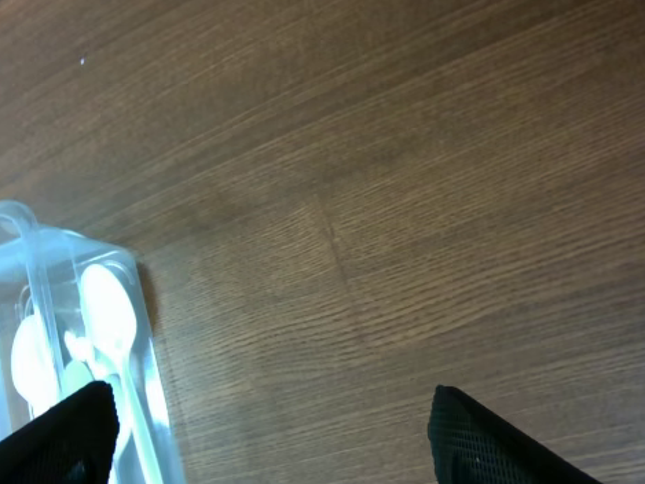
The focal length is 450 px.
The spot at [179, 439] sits 0.27 m from the camera.
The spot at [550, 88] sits 0.25 m from the camera.
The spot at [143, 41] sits 0.32 m from the camera.
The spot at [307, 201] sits 0.28 m from the camera.
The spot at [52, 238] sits 0.23 m from the camera.
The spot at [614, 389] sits 0.23 m from the camera.
